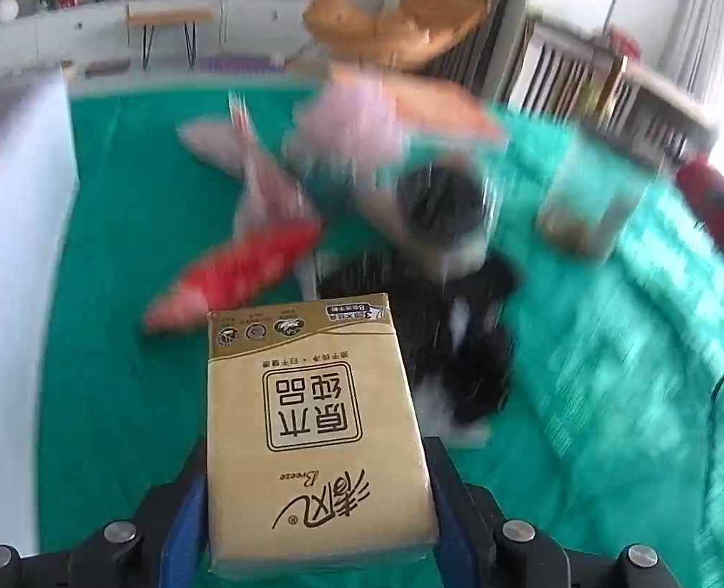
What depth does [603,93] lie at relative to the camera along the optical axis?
5.985 ft

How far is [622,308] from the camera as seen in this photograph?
33.3 centimetres

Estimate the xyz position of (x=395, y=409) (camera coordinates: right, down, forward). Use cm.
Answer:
(0.9, 2.8, 10.5)

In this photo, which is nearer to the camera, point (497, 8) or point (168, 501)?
point (168, 501)

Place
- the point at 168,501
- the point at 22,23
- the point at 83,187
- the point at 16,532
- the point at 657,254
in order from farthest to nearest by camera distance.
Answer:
the point at 22,23 → the point at 657,254 → the point at 83,187 → the point at 16,532 → the point at 168,501

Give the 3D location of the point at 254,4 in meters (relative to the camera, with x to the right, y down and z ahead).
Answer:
(-0.583, -1.753, 2.166)

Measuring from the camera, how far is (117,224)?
270 millimetres

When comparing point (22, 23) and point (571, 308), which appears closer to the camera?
point (571, 308)

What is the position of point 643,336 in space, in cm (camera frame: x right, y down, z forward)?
(23.8, 2.9, 31.4)

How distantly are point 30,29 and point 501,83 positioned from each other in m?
2.842

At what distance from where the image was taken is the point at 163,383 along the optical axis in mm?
193

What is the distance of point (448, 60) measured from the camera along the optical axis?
249.0 cm

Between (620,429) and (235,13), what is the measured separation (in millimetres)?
2754

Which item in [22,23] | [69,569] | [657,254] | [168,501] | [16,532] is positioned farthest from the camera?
[22,23]

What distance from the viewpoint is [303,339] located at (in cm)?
11.6

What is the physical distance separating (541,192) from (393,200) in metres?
0.227

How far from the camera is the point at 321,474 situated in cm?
9.3

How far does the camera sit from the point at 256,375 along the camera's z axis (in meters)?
0.108

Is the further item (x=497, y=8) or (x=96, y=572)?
(x=497, y=8)

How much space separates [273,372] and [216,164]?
289mm

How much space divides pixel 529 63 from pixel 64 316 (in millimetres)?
2690

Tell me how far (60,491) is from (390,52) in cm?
196.8

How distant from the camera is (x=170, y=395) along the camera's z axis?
19.0 cm
